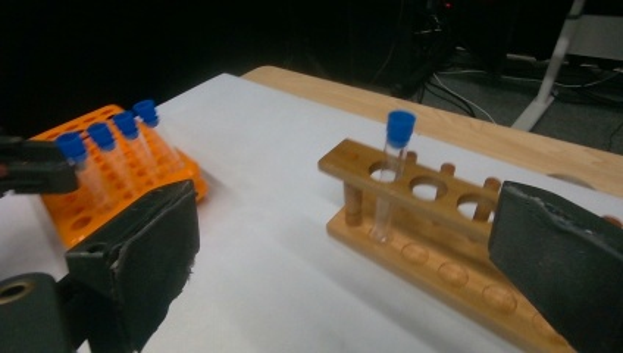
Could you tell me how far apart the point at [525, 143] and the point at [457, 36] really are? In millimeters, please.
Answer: ~1781 millimetres
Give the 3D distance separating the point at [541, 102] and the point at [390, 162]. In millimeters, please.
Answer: ~1603 millimetres
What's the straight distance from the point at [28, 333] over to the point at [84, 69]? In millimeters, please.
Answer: ~1112 millimetres
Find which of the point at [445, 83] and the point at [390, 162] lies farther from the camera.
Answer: the point at [445, 83]
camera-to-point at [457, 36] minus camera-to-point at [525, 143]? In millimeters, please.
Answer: ~1483 millimetres
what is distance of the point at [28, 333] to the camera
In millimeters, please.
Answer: ~46 millimetres
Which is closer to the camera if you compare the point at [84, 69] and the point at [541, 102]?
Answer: the point at [84, 69]
